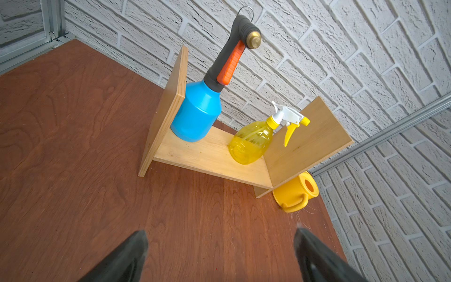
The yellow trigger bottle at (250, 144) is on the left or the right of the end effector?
right
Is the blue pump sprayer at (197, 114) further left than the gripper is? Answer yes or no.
yes
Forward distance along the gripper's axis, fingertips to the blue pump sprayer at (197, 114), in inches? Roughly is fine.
10 inches
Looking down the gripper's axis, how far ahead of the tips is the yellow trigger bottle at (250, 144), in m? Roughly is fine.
0.29 metres
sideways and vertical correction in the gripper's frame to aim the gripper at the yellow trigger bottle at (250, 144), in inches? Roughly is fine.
right 3 inches, then down 4 inches
